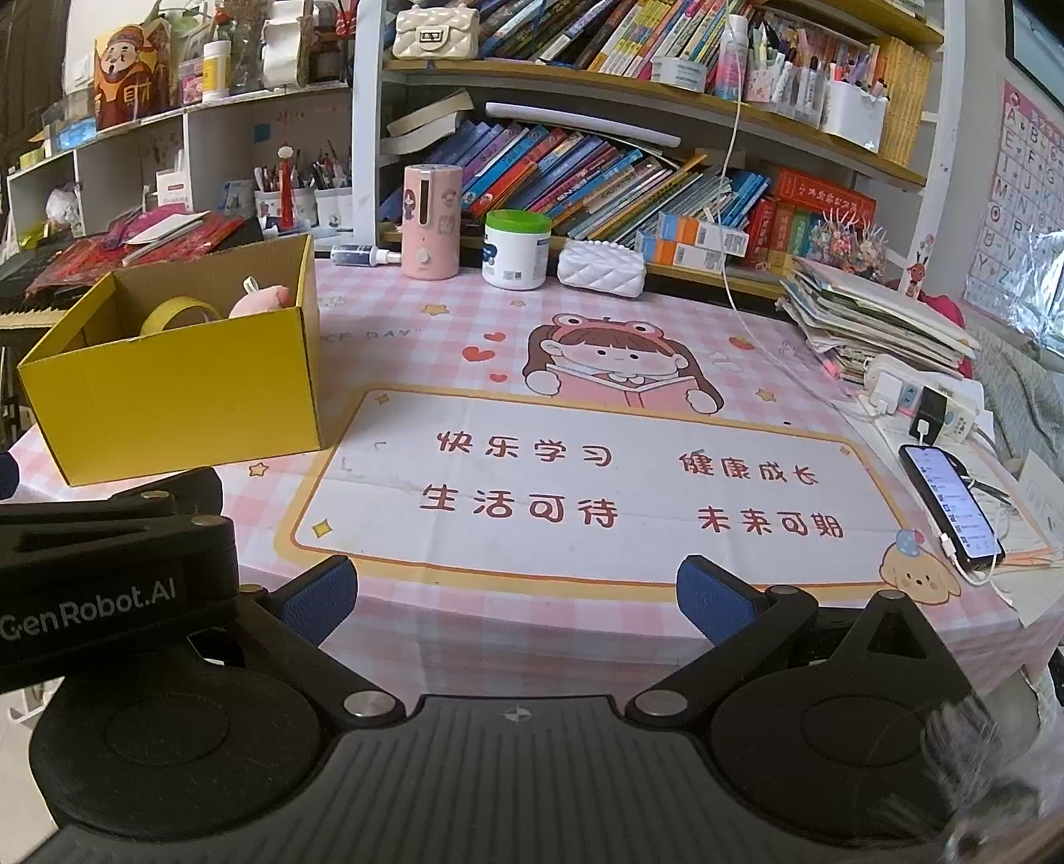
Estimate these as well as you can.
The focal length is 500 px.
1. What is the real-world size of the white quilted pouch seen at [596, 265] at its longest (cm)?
12.4
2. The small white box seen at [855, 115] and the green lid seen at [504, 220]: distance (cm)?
59.5
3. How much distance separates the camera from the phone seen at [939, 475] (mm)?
376
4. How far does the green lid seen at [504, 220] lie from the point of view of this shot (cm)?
62.5
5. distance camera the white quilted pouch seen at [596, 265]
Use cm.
66.8
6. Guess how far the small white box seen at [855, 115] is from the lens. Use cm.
50.5
